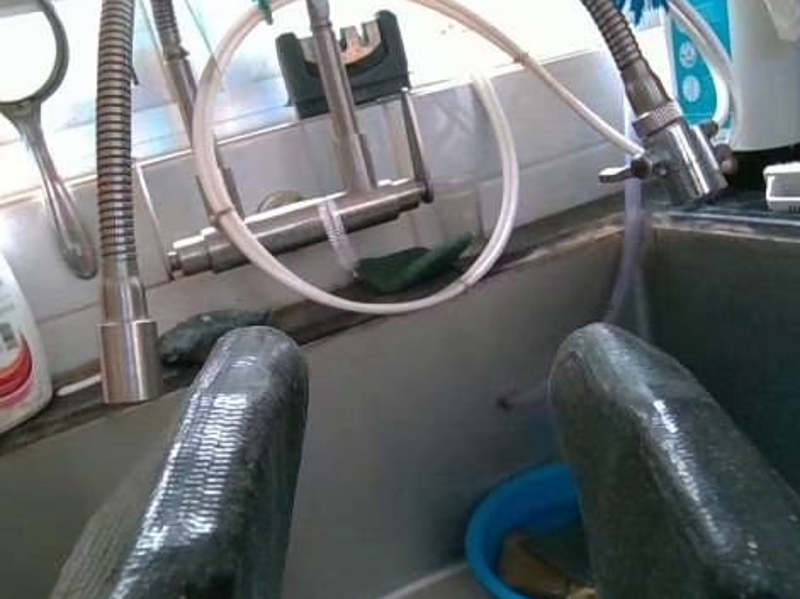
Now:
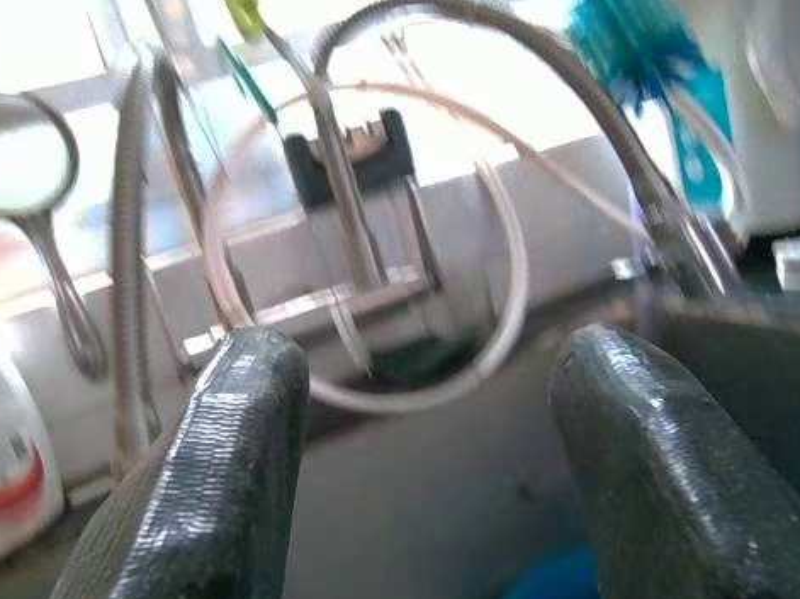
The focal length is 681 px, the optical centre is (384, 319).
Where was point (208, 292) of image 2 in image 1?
[198, 194]
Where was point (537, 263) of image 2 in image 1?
[528, 178]
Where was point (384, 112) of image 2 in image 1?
[379, 14]
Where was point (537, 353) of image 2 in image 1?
[524, 267]
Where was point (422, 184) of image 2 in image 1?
[415, 90]
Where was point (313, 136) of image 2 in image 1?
[305, 35]
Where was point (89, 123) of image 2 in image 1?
[77, 12]
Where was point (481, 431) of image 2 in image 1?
[465, 341]
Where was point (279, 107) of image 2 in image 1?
[272, 1]
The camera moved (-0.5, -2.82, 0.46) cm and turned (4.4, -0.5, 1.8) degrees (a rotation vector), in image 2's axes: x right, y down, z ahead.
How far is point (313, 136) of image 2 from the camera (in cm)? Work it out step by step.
Match in image 1: (305, 35)
Lens distortion: small
With the camera's turn undone = (305, 35) rotated by (-4.4, 0.5, -1.8) degrees = (305, 97)
Shift in y = 97 − 136 = -39 px
Pixels from centre = 97 − 319 = -222 px
Depth = (focal length × move down − pixels from centre × move ahead) ÷ shift = (681 × (-2.82) − (-222) × 0.46) ÷ (-39) = (-1920.42 − (-102.12)) ÷ (-39) = -1818.3 ÷ (-39) = 46.6 cm
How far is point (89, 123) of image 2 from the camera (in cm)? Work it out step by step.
Match in image 1: (77, 12)
Lens distortion: small
With the camera's turn undone = (77, 12) rotated by (-4.4, 0.5, -1.8) degrees = (85, 83)
Shift in y = 83 − 123 = -40 px
Pixels from centre = 83 − 319 = -236 px
Depth = (focal length × move down − pixels from centre × move ahead) ÷ shift = (681 × (-2.82) − (-236) × 0.46) ÷ (-40) = (-1920.42 − (-108.56)) ÷ (-40) = -1811.86 ÷ (-40) = 45.3 cm
